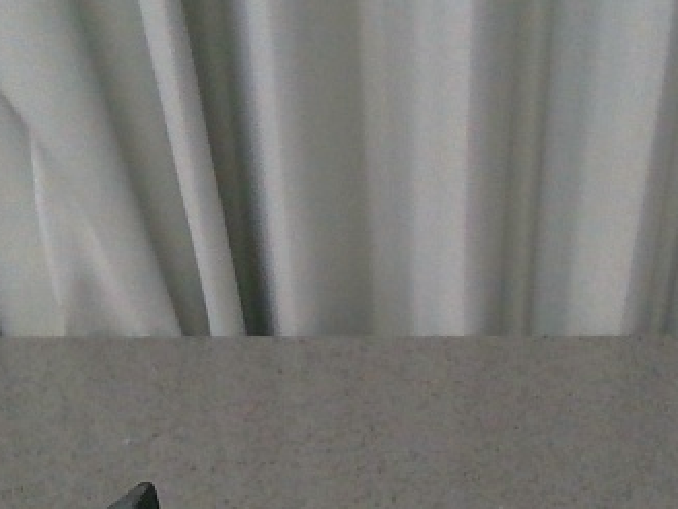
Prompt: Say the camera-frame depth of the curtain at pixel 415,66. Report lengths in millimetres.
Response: 610 millimetres from the camera.

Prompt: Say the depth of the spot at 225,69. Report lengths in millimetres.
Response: 632 millimetres from the camera.

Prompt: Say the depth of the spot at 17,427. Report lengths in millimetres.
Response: 593 millimetres from the camera.

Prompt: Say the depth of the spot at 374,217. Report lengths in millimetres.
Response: 695 millimetres from the camera.

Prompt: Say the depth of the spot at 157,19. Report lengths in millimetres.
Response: 570 millimetres from the camera.

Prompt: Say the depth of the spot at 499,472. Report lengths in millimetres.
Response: 515 millimetres from the camera.

